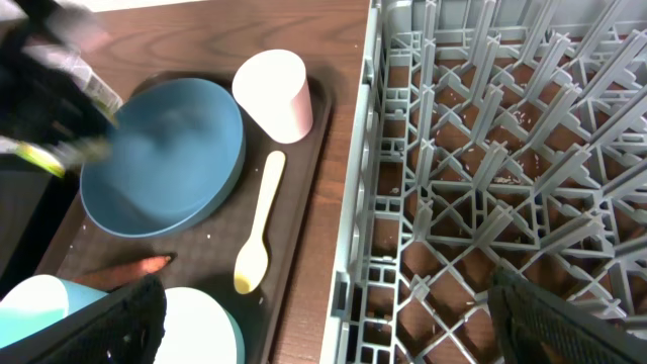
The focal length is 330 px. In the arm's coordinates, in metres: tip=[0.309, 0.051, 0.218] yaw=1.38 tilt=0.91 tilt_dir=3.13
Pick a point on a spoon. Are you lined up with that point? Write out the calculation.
Spoon: pixel (250, 268)
Spot straight below the gripper: (375, 329)
Error right in the picture ≈ -0.121 m
Error up in the picture ≈ 0.056 m
Picture right, in the arm's axes = (cos(yaw), sin(yaw)) = (cos(1.38), sin(1.38)) = (0.190, 0.982)
Picture up, in the arm's axes = (-sin(yaw), cos(yaw)) = (-0.982, 0.190)
Move = error right · picture right + error up · picture up = -0.121 · (0.190, 0.982) + 0.056 · (-0.982, 0.190) = (-0.078, -0.108) m
New position = tip + move = (0.309, 0.051) + (-0.078, -0.108) = (0.231, -0.057) m
Distance to move = √((-0.078)² + (-0.108)²) = 0.133 m
Lined up (within 0.02 m)? 0.133 ≥ 0.02, so no
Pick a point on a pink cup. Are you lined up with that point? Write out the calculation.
Pink cup: pixel (270, 90)
Spot straight below the gripper: (375, 329)
Error right in the picture ≈ -0.086 m
Error up in the picture ≈ 0.218 m
Picture right, in the arm's axes = (cos(yaw), sin(yaw)) = (cos(1.38), sin(1.38)) = (0.190, 0.982)
Picture up, in the arm's axes = (-sin(yaw), cos(yaw)) = (-0.982, 0.190)
Move = error right · picture right + error up · picture up = -0.086 · (0.190, 0.982) + 0.218 · (-0.982, 0.190) = (-0.230, -0.043) m
New position = tip + move = (0.309, 0.051) + (-0.230, -0.043) = (0.079, 0.008) m
Distance to move = √((-0.230)² + (-0.043)²) = 0.234 m
Lined up (within 0.02 m)? 0.234 ≥ 0.02, so no
